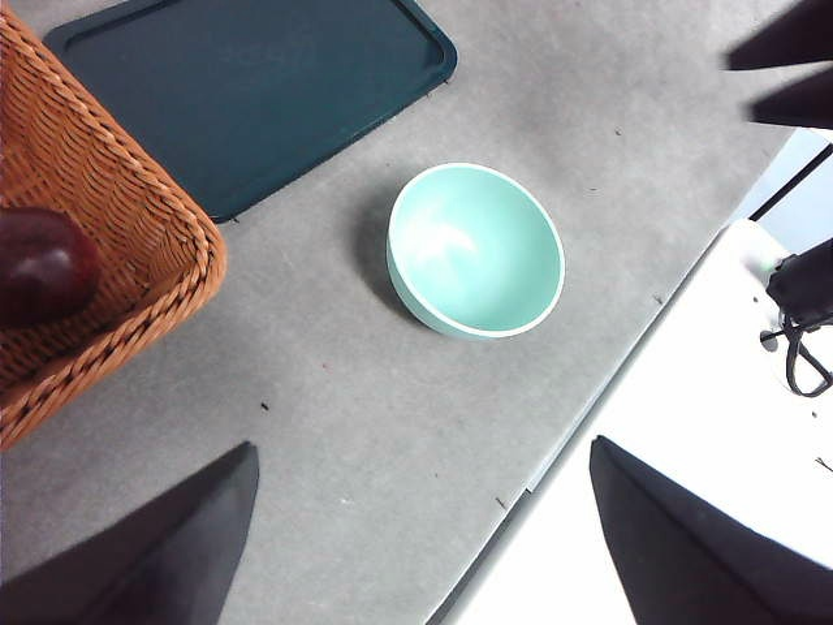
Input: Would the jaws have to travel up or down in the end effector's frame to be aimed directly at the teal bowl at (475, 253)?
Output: down
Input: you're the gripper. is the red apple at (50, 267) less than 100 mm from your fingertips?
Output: No.
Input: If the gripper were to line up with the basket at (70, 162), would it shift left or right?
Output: left
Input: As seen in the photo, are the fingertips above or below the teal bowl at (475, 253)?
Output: Below.
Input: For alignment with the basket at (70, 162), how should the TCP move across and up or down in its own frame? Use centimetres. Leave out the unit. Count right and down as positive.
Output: -19.5, -3.5
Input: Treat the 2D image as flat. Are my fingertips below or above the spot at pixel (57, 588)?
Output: Above.
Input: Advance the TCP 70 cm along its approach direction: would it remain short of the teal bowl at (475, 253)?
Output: No.
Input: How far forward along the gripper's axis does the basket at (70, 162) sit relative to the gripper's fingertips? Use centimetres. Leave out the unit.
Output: 22.7
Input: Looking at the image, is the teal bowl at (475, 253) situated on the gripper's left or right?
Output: right
